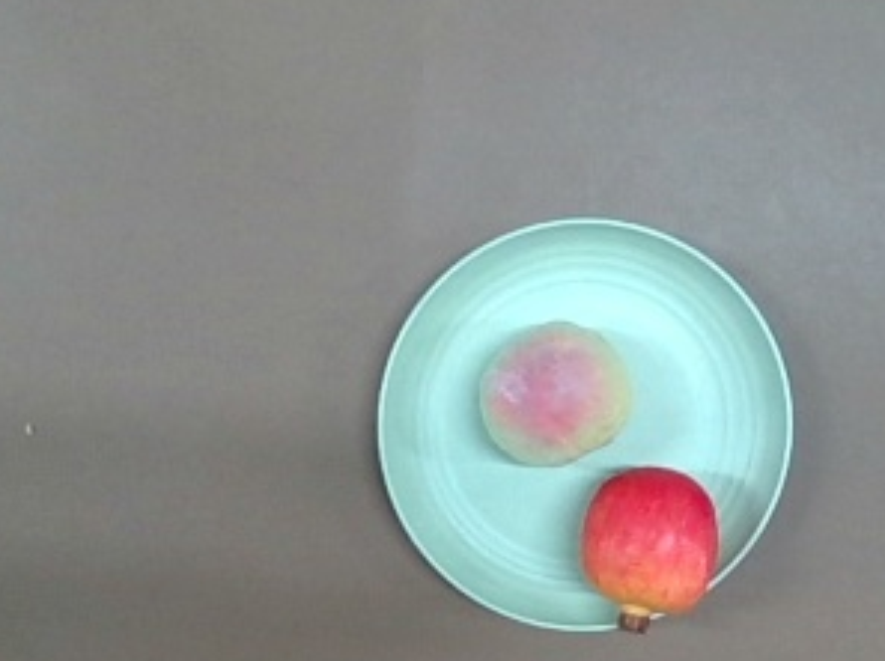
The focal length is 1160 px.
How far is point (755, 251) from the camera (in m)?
0.626
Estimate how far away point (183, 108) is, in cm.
62.0
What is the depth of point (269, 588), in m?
0.666
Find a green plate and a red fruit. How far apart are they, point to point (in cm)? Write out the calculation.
Green plate: pixel (493, 522), depth ≈ 64.9 cm
Red fruit: pixel (654, 516), depth ≈ 58.4 cm
Offset in the image plane ≈ 8.4 cm
Depth offset = 64.9 - 58.4 = 6.5 cm
Straight-line distance = √(offset in the image plane² + depth offset²) = √(8.4² + 6.5²) = 10.6 cm
